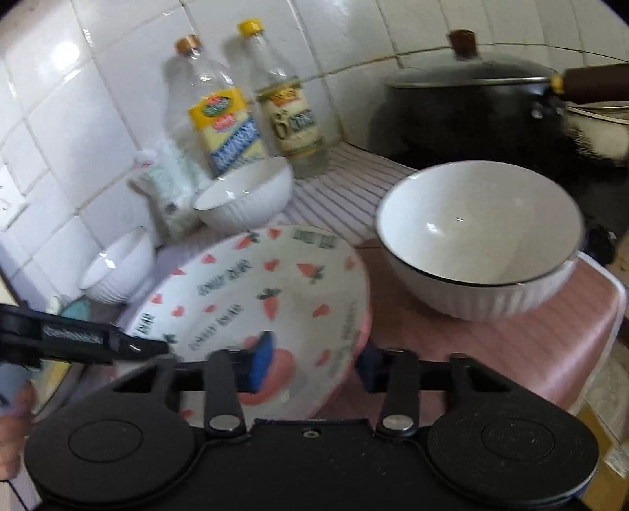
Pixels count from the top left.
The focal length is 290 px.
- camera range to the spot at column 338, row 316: 0.166 m.
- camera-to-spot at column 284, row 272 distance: 0.225 m.
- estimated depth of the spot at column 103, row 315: 0.312 m.
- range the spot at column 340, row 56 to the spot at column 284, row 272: 0.374 m.
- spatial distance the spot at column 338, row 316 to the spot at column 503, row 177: 0.138 m.
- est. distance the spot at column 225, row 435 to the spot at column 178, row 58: 0.451 m.
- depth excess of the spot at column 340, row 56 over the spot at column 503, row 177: 0.220 m.
